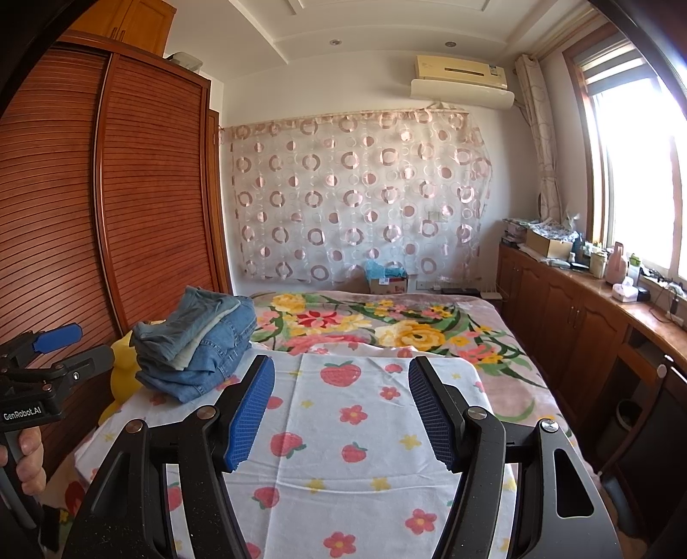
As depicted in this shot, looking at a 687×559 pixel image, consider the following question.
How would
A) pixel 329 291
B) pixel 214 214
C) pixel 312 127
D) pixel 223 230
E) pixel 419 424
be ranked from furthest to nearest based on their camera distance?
pixel 223 230, pixel 312 127, pixel 329 291, pixel 214 214, pixel 419 424

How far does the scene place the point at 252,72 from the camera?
180.4cm

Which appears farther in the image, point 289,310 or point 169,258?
point 289,310

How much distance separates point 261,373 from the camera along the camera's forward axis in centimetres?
10.6

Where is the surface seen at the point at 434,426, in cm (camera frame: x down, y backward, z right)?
(4.6, -8.3, 3.4)

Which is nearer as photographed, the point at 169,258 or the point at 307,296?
the point at 169,258

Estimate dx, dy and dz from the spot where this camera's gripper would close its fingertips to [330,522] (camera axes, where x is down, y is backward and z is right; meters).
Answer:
(0.220, -0.097, -0.010)

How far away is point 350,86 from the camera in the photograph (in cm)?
176.4

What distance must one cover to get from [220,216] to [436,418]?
2555mm

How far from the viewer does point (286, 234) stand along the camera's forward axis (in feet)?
7.405

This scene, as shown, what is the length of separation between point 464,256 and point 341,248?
1031 millimetres

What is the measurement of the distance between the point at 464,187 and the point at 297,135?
1440 millimetres

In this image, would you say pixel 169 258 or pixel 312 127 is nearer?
pixel 169 258

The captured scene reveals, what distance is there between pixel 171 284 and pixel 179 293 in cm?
6.8

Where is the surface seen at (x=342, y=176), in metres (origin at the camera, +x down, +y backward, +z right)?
(-0.968, -2.029, 0.039)

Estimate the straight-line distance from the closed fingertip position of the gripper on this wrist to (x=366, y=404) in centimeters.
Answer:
33.1

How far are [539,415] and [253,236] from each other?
237.6 cm

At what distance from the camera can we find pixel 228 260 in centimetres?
242.2

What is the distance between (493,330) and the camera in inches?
44.86

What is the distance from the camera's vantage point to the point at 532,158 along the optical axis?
1.663m

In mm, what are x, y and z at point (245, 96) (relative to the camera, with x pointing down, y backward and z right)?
(-1864, -1895, -860)

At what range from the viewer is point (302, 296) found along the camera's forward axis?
1586 mm

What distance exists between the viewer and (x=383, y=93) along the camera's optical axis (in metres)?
1.745

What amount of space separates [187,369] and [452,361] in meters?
0.516

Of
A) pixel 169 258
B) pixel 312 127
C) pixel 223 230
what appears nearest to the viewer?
pixel 169 258

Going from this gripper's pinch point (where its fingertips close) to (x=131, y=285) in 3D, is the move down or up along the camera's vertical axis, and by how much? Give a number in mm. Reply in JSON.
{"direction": "up", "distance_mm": 78}

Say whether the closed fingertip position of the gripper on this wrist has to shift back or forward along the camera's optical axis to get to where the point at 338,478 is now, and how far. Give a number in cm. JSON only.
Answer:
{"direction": "forward", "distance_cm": 15.9}
